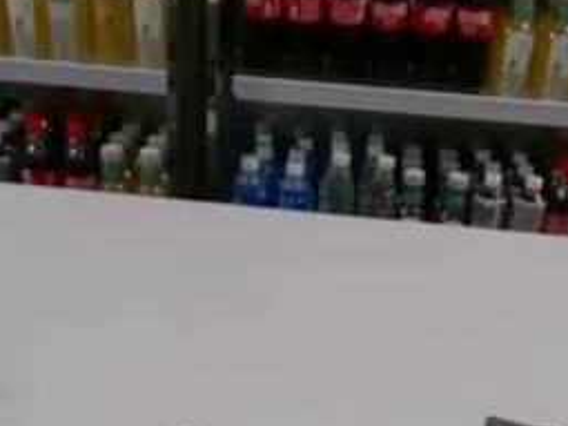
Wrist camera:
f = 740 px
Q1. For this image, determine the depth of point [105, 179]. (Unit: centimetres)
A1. 139.5 centimetres

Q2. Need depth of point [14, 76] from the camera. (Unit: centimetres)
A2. 132.9 centimetres

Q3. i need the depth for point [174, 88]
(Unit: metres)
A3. 1.221 metres

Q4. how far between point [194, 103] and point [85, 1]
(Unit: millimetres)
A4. 270 millimetres

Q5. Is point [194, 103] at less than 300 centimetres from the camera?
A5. yes

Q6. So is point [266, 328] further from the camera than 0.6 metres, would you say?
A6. no

